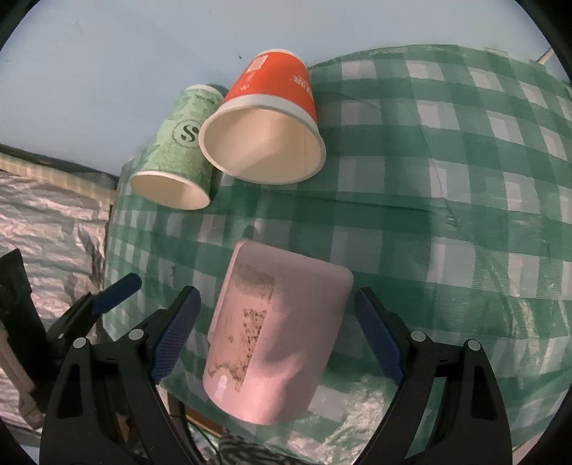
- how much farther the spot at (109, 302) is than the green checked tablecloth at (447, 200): 3.7 cm
